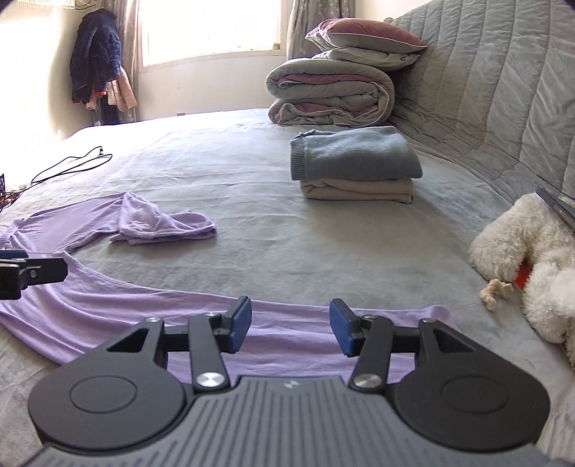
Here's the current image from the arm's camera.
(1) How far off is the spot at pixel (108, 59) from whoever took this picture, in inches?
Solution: 60.7 inches.
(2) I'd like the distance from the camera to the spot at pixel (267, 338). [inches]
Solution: 8.0 inches.
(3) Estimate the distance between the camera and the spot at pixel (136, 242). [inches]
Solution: 12.3 inches.
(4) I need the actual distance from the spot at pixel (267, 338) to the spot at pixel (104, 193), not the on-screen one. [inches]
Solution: 19.7 inches.
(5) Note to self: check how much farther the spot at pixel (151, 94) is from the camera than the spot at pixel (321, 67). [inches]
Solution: 50.3 inches.
